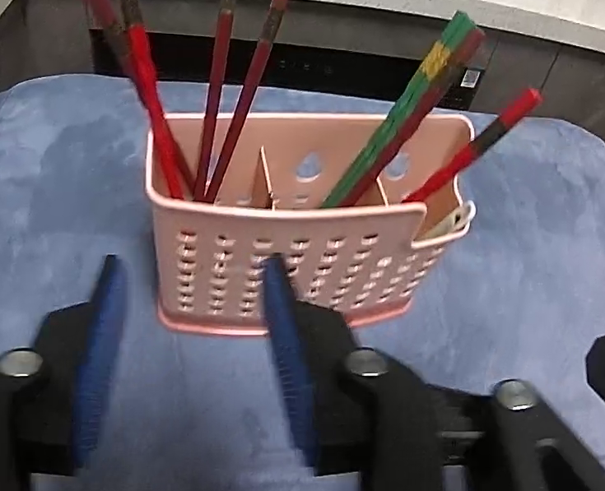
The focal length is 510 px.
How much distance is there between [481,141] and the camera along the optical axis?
22.4cm

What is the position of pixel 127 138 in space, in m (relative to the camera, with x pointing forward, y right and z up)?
(0.428, -0.156, 0.095)

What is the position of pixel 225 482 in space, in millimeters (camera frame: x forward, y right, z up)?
(295, -40, -152)

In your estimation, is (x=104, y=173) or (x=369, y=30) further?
(x=369, y=30)

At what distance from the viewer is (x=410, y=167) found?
0.322 metres

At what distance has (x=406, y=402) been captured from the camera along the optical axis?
7.9 cm

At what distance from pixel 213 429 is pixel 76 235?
0.599 ft

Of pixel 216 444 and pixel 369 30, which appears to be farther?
pixel 369 30

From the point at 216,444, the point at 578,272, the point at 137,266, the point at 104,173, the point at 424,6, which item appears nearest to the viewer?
the point at 216,444

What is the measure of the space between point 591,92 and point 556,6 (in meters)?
0.186

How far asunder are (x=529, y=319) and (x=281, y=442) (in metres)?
0.228

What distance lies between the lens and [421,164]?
1.048 feet

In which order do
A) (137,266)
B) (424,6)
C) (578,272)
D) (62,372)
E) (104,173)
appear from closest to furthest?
(62,372) < (137,266) < (104,173) < (578,272) < (424,6)

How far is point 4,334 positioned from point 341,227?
0.798ft

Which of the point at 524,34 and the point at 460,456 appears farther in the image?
the point at 524,34

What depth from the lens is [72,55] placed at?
0.645 m

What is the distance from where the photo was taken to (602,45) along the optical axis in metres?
0.667

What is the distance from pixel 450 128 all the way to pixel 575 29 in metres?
0.536

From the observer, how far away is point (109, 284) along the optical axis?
10.8 cm

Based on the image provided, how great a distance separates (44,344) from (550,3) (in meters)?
0.803

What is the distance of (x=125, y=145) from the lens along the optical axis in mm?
424

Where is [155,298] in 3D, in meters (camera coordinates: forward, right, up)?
(0.353, -0.104, -0.040)

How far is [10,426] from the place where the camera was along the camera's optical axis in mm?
63
